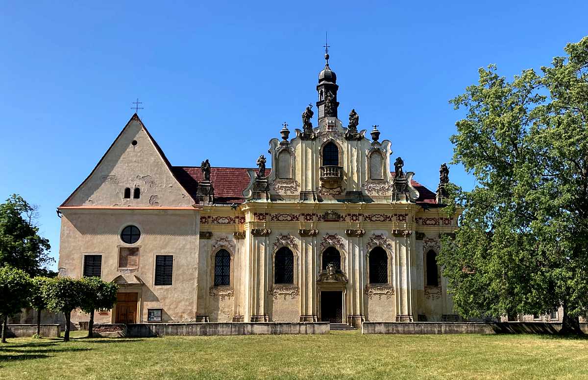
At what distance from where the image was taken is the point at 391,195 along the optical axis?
40.2m

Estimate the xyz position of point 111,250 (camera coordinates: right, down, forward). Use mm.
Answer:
(-12558, 4180, 39656)

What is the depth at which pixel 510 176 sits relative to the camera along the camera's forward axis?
3095 cm

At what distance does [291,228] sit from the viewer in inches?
1563

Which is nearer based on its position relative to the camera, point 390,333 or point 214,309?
point 390,333

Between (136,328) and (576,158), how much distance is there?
959 inches

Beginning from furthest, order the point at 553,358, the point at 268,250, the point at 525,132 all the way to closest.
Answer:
1. the point at 268,250
2. the point at 525,132
3. the point at 553,358

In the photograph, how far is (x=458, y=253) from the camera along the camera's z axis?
33.7 meters

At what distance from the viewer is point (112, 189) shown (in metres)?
40.9

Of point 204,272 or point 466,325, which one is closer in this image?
point 466,325

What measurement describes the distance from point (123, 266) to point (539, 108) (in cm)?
2795

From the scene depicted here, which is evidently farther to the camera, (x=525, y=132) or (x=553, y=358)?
(x=525, y=132)

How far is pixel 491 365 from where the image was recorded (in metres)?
18.3

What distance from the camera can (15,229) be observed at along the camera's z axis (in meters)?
41.4

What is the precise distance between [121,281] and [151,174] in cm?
785

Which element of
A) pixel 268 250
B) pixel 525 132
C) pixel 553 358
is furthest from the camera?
pixel 268 250

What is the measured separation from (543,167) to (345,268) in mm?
15018

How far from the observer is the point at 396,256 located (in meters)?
39.5

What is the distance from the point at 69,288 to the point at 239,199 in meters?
15.7

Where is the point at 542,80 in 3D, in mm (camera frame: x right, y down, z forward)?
(13241, -5830, 30750)

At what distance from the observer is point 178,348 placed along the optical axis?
2369 centimetres

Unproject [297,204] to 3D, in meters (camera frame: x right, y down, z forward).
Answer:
(0.25, 1.01, 39.44)

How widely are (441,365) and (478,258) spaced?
14.1m
